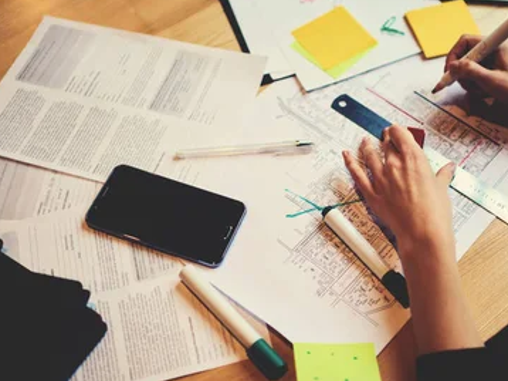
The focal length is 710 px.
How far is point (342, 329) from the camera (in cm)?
65.5
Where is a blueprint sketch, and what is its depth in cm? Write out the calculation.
Location: (301, 242)
Edge pixels: (222, 287), (463, 114)
Apparent size = √((463 − 222)² + (287 − 114)²) = 297 px
Actual size ≈ 30.1 cm
Distance from the camera = focal length × actual size ÷ apparent size = 710 × 30.1 ÷ 297 = 72.0 cm
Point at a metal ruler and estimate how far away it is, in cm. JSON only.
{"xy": [477, 191], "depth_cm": 73.1}
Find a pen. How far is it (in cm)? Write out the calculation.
Location: (247, 149)
Edge pixels: (173, 154), (314, 144)
Apparent size = √((314 − 173)² + (154 − 144)²) = 141 px
Actual size ≈ 14.8 cm
Distance from the camera = focal length × actual size ÷ apparent size = 710 × 14.8 ÷ 141 = 74.5 cm
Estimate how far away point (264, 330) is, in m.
0.656
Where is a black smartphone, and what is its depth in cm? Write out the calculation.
Location: (166, 215)
Edge pixels: (97, 196), (236, 232)
Apparent size = √((236 − 97)² + (232 − 196)²) = 144 px
Actual size ≈ 14.1 cm
Distance from the camera = focal length × actual size ÷ apparent size = 710 × 14.1 ÷ 144 = 69.5 cm
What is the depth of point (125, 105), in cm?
77.9
